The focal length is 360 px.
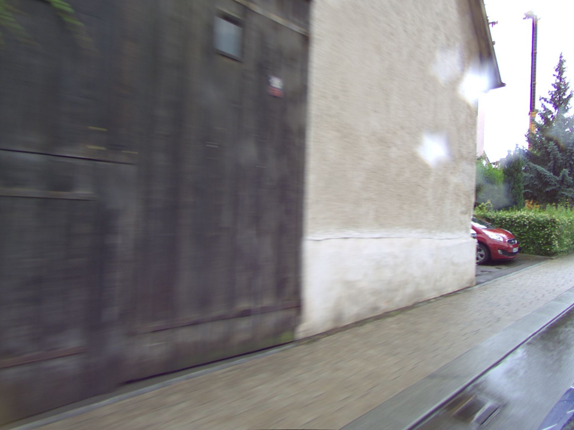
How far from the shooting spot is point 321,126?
423cm

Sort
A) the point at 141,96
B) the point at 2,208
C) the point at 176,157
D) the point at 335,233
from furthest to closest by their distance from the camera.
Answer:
the point at 335,233
the point at 176,157
the point at 141,96
the point at 2,208

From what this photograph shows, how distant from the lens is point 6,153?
2394 mm

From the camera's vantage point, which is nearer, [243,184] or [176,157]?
[176,157]

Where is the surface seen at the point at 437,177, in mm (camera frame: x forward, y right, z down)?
(5945, 2547, -612)

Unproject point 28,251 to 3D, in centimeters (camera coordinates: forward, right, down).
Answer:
(249, -177, 24)

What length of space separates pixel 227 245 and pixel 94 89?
167cm

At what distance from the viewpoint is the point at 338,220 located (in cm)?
446

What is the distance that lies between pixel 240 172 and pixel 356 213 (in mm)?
1812

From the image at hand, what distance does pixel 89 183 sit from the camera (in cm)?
274

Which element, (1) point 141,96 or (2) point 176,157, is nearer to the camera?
(1) point 141,96

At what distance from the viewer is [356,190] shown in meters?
4.65

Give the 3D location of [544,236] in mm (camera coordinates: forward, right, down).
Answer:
(11115, 8186, 650)

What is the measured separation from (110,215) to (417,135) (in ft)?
14.7

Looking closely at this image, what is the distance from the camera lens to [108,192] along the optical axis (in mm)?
2794

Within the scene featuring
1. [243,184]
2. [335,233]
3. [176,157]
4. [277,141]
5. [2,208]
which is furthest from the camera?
[335,233]

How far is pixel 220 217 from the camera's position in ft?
11.2

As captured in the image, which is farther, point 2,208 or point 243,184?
point 243,184

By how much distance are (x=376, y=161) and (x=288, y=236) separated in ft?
5.98

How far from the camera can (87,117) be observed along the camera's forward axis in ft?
8.78

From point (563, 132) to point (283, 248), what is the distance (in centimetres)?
2671

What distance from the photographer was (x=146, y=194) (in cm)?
297

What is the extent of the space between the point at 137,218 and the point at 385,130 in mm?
3496
